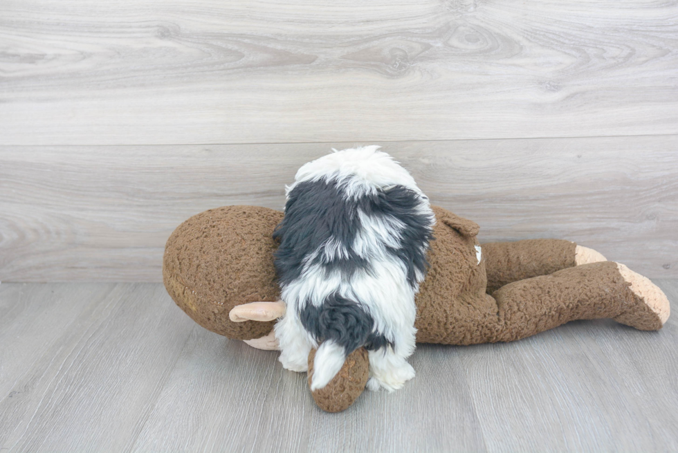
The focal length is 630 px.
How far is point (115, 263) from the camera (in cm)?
89.2
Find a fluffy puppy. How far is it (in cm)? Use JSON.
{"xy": [353, 266], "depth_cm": 60.9}
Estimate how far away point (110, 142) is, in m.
0.81
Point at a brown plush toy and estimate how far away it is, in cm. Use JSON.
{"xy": [446, 296], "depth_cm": 68.2}
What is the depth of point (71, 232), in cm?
87.0
